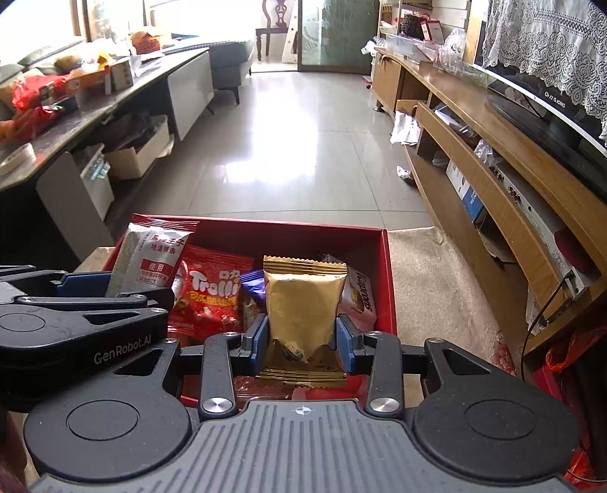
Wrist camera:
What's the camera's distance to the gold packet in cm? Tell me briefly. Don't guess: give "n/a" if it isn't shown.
It's roughly 14.0 cm from the lens.
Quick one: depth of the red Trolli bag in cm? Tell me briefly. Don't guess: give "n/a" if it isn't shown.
It's roughly 24.5 cm from the lens.
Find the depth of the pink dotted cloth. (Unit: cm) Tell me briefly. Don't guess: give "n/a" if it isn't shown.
n/a
